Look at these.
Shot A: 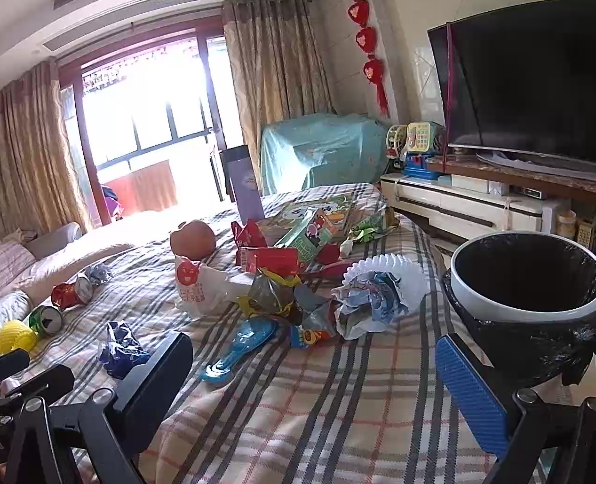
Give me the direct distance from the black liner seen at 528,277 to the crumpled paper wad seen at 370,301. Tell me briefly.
About 28cm apart.
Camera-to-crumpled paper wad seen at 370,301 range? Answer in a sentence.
Its depth is about 24cm.
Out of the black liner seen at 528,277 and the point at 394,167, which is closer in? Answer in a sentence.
The black liner seen at 528,277 is closest.
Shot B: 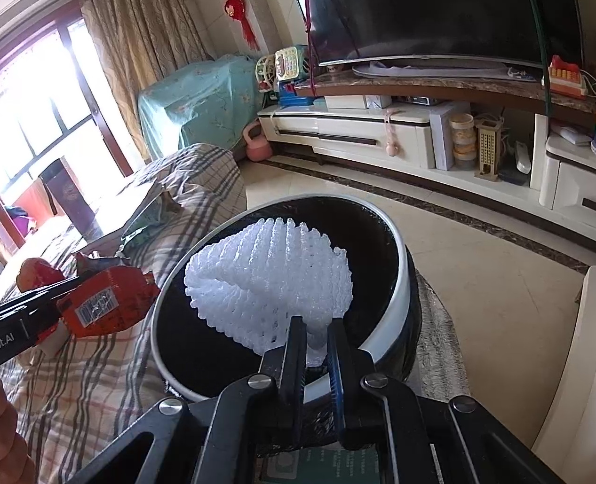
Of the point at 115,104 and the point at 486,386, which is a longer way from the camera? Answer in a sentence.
The point at 115,104 is more distant.
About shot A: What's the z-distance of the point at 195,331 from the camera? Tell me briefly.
Roughly 32cm.
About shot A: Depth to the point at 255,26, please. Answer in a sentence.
I'd estimate 214cm.
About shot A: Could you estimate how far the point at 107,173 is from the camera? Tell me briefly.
Somewhere near 333cm.
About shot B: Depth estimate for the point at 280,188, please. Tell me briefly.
Close to 147cm.
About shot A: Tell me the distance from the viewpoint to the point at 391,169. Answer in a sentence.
That's 189cm.
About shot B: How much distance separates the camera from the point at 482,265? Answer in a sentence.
I'd estimate 71cm.
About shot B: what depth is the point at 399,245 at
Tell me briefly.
Looks like 17cm.
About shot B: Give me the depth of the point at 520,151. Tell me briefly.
Roughly 77cm.
